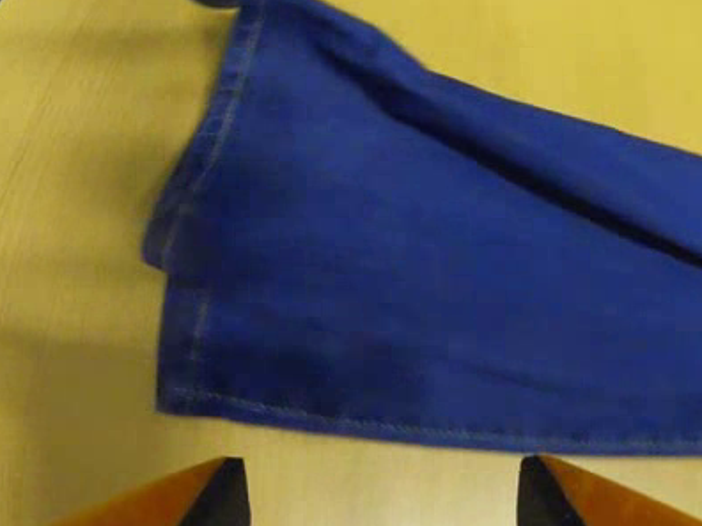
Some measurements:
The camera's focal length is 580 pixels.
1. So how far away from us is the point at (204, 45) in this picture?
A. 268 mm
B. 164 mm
A. 268 mm
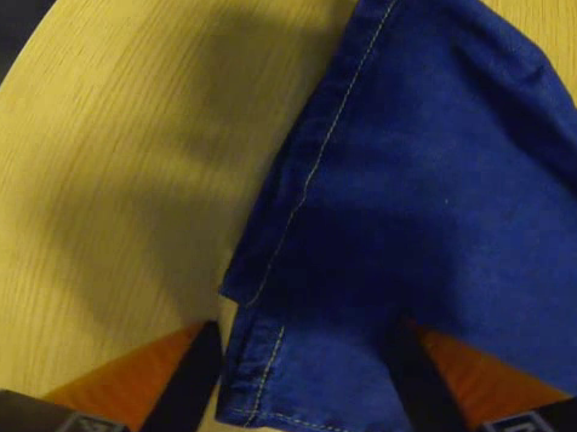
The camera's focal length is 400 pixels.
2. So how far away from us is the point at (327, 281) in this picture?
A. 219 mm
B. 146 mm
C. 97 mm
B. 146 mm
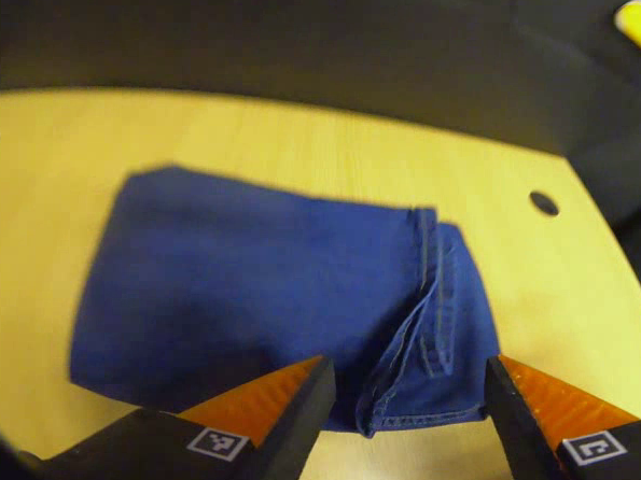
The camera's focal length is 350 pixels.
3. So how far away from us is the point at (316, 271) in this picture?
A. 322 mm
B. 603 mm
A. 322 mm
